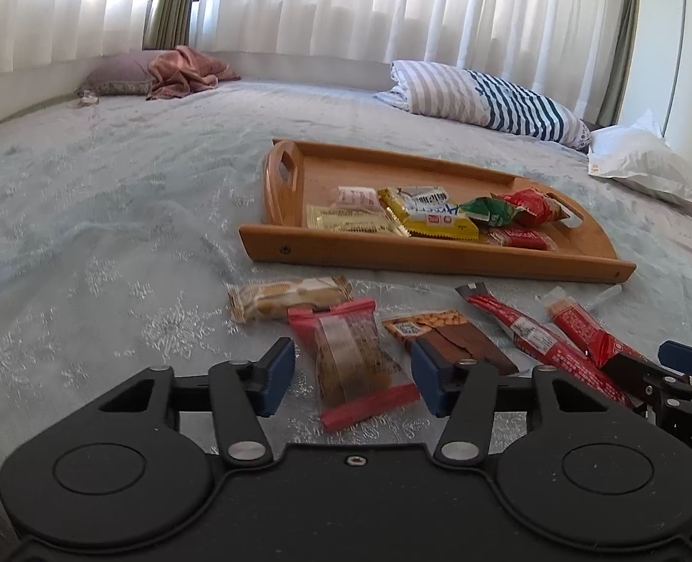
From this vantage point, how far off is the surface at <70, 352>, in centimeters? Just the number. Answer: 14.4
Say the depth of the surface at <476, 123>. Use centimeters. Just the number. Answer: 116.2
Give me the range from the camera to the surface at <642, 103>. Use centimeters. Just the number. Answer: 114.2
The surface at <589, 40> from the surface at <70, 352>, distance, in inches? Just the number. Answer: 88.2
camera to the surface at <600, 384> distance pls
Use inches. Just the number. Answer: 6.5
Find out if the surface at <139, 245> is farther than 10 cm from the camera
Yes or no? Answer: Yes
